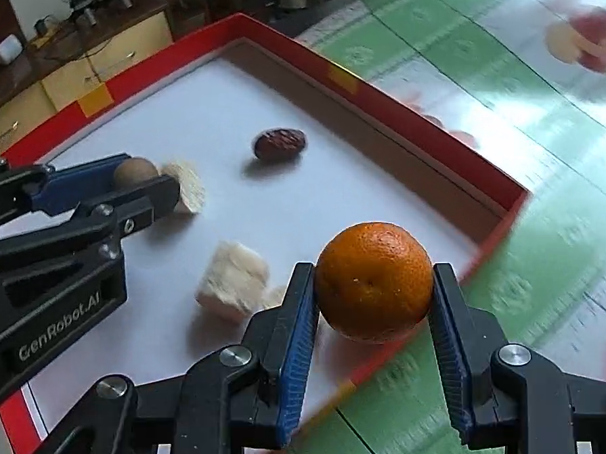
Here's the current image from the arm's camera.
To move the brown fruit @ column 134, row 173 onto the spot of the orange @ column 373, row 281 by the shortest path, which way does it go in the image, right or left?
right
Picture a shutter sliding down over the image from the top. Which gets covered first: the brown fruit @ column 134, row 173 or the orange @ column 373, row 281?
the brown fruit
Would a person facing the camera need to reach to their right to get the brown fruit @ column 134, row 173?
yes
